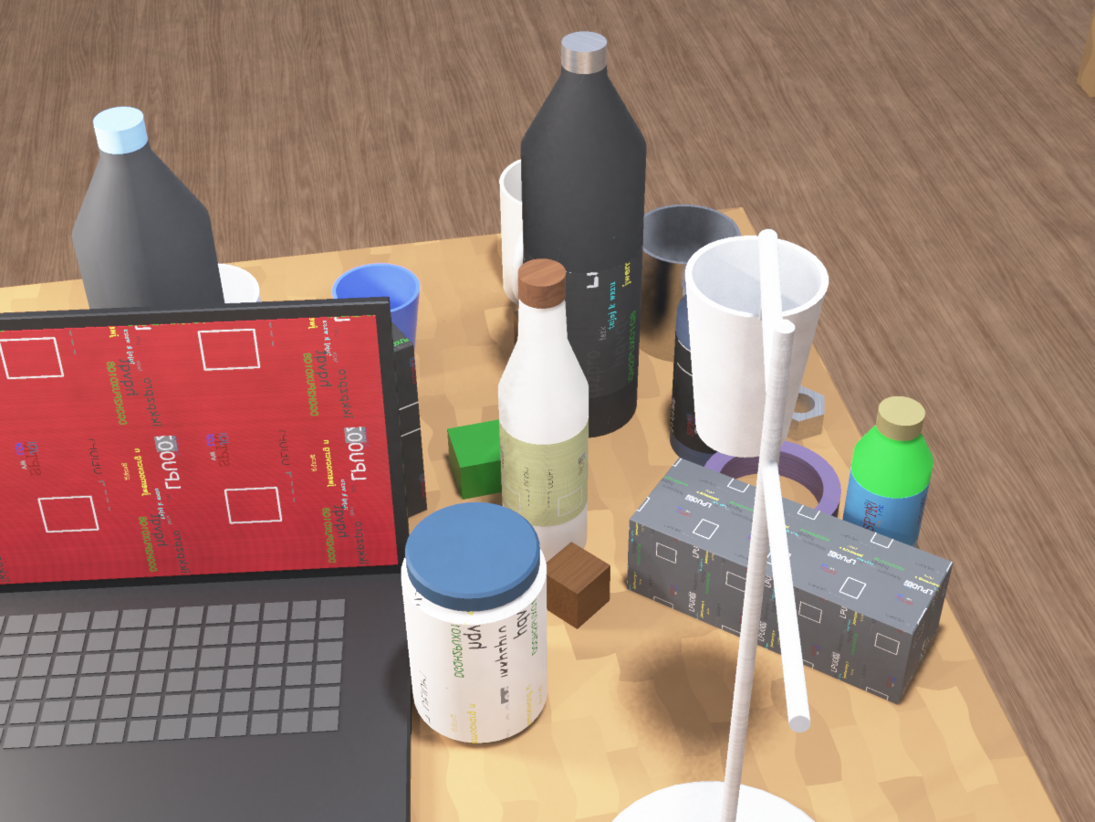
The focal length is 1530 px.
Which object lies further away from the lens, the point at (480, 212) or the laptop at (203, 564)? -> the point at (480, 212)
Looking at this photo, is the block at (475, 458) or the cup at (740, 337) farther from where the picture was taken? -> the block
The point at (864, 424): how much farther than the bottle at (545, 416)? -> 1374 mm
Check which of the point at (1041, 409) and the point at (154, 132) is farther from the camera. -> the point at (154, 132)
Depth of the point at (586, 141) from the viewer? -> 1025 mm
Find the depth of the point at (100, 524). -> 1016 mm
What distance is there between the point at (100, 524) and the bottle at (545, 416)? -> 306 mm
